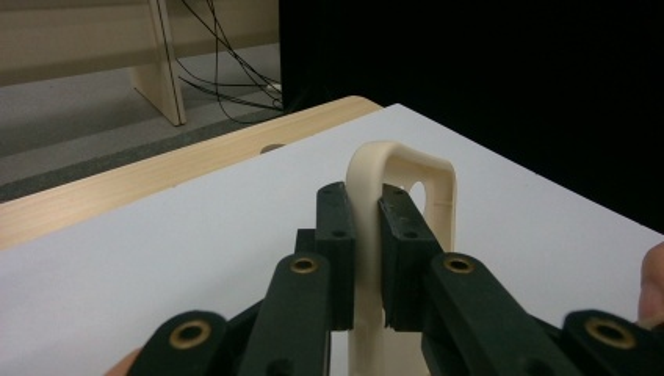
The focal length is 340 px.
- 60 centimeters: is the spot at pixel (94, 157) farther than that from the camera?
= yes
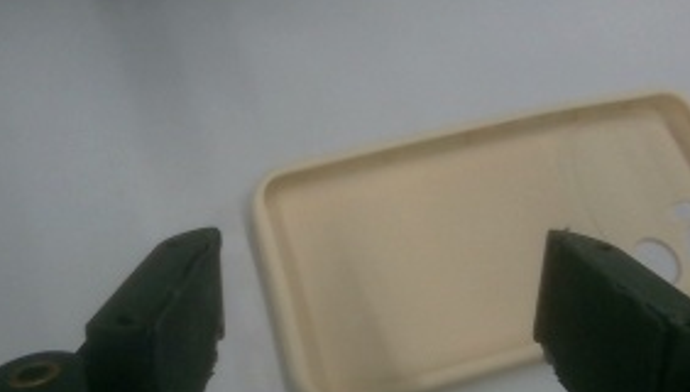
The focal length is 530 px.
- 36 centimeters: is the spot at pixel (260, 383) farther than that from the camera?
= no
